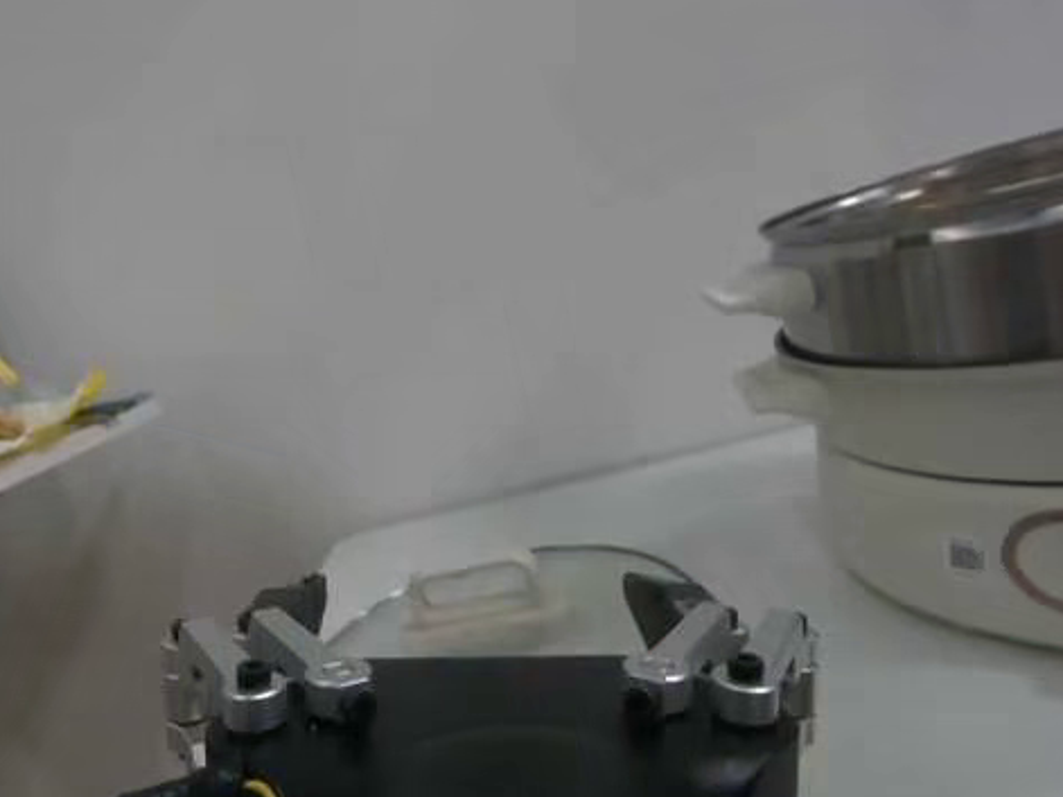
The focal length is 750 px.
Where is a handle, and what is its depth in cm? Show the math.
Position in the image: (775, 290)
Edges: (716, 286), (815, 294)
Apparent size = √((815 − 716)² + (294 − 286)²) = 99 px
Actual size ≈ 5.5 cm
Depth = focal length × actual size ÷ apparent size = 750 × 5.5 ÷ 99 = 41.7 cm
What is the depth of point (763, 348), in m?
0.727
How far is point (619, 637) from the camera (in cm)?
47.5
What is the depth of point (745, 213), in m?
0.695
